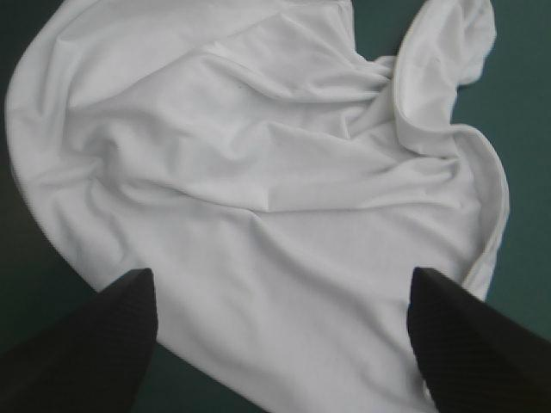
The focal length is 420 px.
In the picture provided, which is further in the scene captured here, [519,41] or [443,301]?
[519,41]

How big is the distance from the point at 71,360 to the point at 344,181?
300mm

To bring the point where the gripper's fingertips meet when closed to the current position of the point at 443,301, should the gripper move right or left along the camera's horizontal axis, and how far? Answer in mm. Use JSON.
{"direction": "right", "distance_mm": 38}

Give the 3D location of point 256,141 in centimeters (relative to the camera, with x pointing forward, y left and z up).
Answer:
(35.9, 1.5, 3.8)

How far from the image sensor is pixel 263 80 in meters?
0.367

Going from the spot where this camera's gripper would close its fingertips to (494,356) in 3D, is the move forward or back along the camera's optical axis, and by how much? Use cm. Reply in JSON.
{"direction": "back", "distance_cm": 4.4}

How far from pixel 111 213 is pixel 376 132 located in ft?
0.751

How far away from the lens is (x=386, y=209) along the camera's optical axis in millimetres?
360

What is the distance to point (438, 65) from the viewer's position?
14.89 inches

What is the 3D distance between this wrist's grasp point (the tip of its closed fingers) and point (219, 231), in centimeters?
22.5

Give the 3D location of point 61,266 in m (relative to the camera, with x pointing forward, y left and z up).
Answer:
(0.332, 0.165, -0.062)

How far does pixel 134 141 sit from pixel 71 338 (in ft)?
0.878

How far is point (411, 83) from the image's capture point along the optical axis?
372 mm

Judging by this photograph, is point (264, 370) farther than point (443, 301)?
Yes

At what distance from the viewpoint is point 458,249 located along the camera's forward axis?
0.355 metres

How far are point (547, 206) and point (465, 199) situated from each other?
7.1 cm

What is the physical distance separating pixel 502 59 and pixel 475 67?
2.9cm

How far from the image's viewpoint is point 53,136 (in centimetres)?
33.6

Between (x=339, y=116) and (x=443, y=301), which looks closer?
(x=443, y=301)

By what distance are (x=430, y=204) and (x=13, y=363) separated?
1.113ft

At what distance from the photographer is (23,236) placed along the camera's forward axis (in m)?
0.334

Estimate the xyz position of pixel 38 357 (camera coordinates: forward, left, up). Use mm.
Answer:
(76, 42, -30)

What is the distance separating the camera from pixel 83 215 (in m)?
0.328

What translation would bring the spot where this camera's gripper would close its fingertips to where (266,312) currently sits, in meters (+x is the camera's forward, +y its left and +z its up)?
(0.215, 0.008, -0.068)

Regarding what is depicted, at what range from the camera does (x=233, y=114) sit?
14.15 inches
